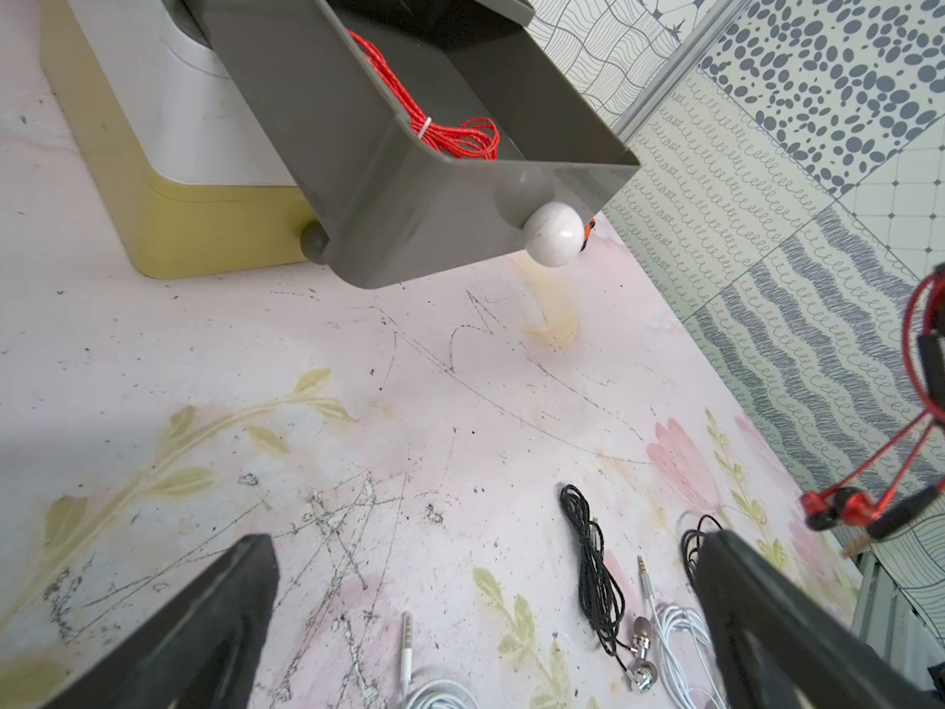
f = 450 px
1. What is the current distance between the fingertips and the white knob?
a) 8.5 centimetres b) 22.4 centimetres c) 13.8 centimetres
c
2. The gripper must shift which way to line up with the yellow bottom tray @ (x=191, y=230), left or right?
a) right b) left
b
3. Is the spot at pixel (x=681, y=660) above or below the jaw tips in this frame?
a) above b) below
b
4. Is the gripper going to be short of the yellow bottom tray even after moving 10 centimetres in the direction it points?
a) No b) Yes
b
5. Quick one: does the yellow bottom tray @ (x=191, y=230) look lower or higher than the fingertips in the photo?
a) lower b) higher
b
